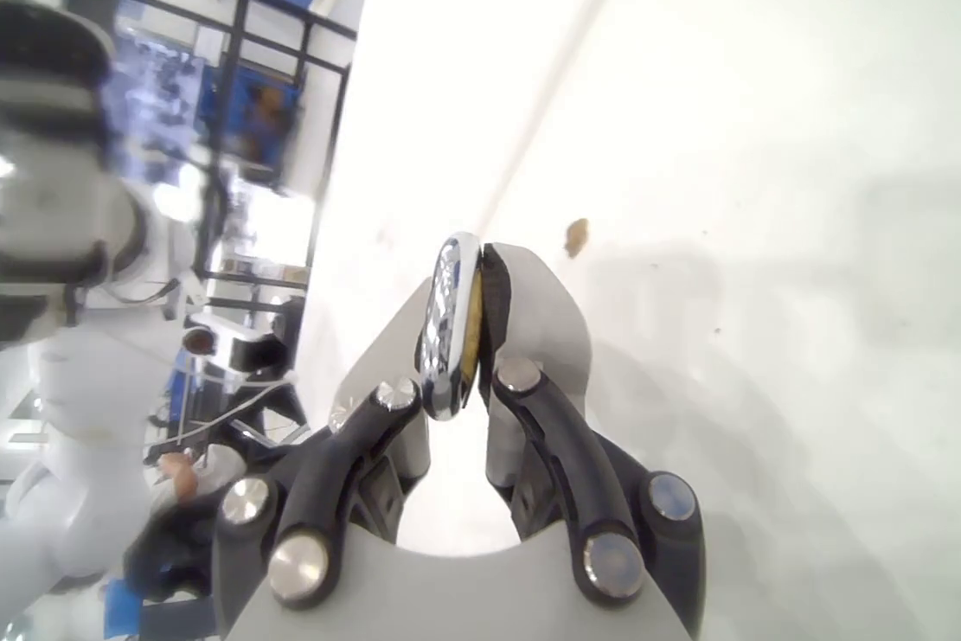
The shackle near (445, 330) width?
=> It measures about 0.5 inches.
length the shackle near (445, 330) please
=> Somewhere around 1.8 inches.
